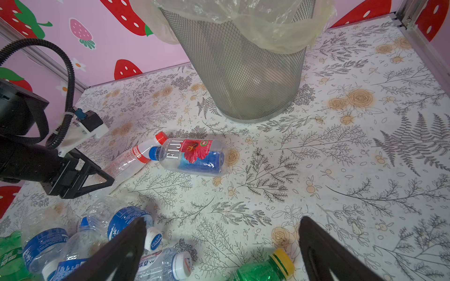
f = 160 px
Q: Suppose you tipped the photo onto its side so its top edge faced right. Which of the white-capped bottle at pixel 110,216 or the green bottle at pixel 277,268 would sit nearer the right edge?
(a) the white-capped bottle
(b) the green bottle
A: (a)
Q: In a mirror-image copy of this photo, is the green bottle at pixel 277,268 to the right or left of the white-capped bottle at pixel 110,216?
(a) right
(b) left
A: (b)
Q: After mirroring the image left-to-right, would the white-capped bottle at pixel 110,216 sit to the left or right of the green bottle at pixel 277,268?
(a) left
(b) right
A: (b)
